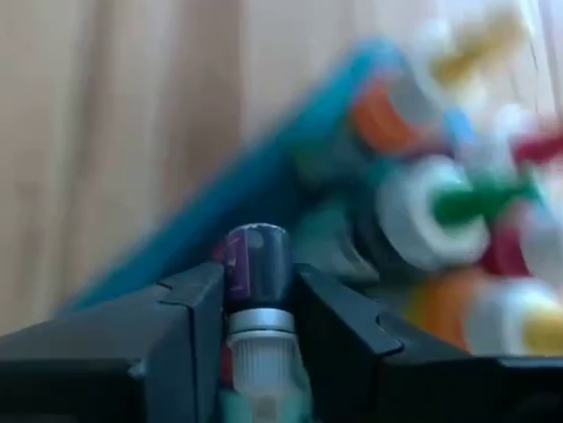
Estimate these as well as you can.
The small dark-capped food coloring bottle at (252,264) sits 14 millimeters from the gripper's fingertips.
